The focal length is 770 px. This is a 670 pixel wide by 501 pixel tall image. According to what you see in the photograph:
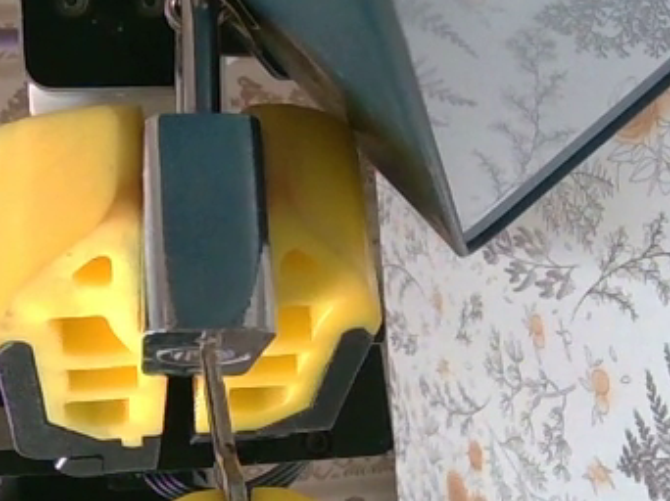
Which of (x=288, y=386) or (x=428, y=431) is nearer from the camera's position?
(x=288, y=386)

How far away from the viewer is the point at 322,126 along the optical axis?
108 millimetres

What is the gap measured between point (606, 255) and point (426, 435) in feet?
0.97

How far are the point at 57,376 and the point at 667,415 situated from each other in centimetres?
27.2

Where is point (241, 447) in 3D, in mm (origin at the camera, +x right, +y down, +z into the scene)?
(-19, 40, 155)

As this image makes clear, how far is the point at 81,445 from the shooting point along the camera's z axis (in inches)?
5.08

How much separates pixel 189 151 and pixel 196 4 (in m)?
0.02

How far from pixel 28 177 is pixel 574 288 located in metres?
0.32

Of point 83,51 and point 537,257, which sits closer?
point 83,51

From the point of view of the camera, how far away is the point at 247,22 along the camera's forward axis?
0.342 ft

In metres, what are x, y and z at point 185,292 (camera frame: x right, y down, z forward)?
(-0.016, 0.005, 0.081)

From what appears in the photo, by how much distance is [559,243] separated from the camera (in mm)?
383

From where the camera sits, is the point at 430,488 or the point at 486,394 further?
the point at 430,488

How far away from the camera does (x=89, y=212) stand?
0.09 metres

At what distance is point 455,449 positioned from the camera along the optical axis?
0.54 m

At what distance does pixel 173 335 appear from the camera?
0.08 metres

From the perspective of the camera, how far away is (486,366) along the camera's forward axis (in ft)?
1.57

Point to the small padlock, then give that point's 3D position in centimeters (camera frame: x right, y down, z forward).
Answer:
[208,249], at (-1.4, 0.0, 8.3)

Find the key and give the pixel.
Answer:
[224, 425]
